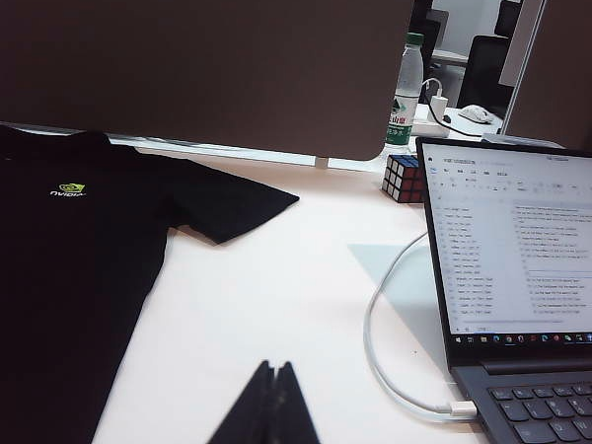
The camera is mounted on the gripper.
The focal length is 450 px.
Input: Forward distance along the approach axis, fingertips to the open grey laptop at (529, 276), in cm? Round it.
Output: Around 25 cm forward.
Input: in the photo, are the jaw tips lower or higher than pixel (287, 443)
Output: In the photo, the jaw tips appear higher than pixel (287, 443).
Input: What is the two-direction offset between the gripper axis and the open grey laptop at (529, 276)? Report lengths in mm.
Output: You'd move 188 mm right and 180 mm down.
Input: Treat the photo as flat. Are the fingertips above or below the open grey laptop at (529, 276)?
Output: In the photo, the fingertips are below the open grey laptop at (529, 276).
